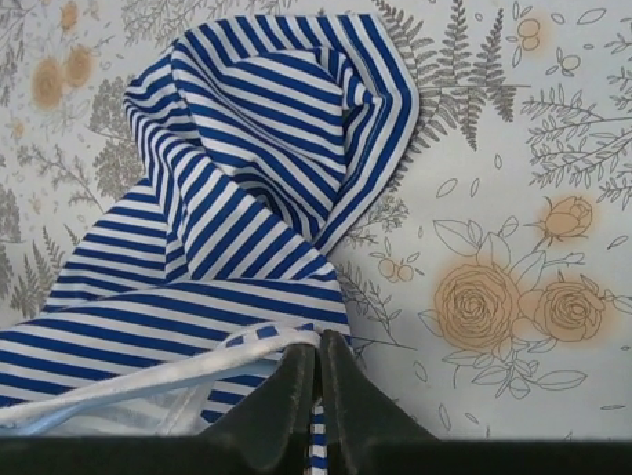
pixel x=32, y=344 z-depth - 22.5 centimetres
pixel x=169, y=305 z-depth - 24.1 centimetres
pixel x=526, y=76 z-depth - 23.8 centimetres
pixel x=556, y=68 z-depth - 23.1 centimetres
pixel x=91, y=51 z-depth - 39.9 centimetres
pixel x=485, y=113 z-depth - 24.8 centimetres
